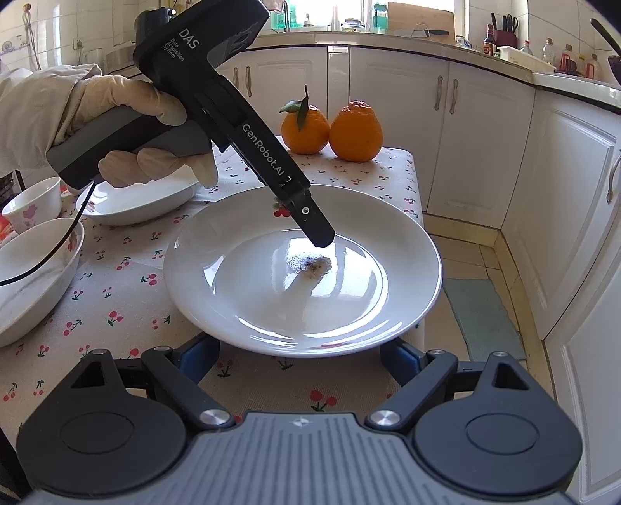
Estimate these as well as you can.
### Point to a plate, then give the depth in cm. Answer "absent" if you can't see it.
(303, 295), 17 cm

### Point to the tablecloth. Answer "absent" if you can't see it.
(116, 310)

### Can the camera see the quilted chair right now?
No

